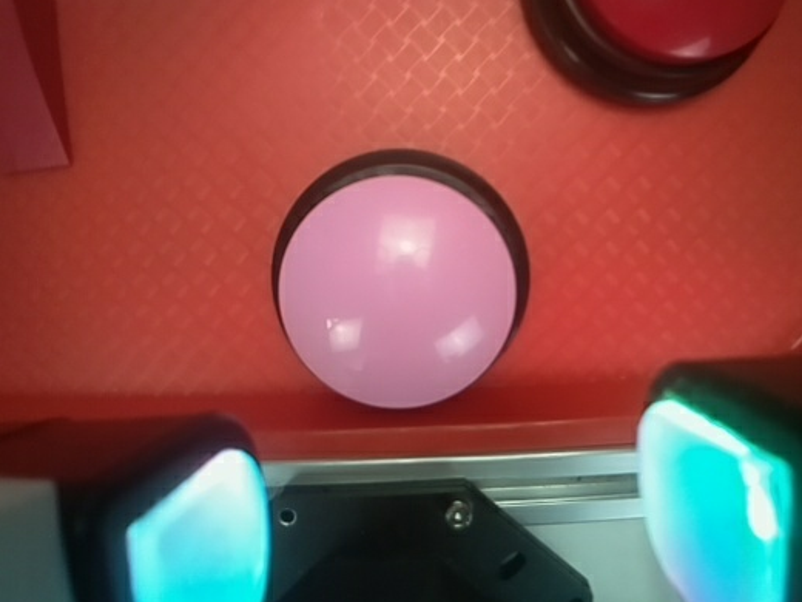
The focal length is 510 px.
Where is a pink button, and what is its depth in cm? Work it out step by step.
Pixel: (398, 275)
Opposite edges: (315, 208), (481, 374)
Span in the image = √((481 − 315)² + (374 − 208)²) = 235 px
Real span ≈ 6.9 cm
Depth = focal length × real span ÷ span in the image = 510 × 6.9 ÷ 235 = 15.0 cm
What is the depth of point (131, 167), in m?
0.170
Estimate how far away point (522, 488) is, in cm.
18.2
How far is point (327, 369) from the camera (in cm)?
15.1
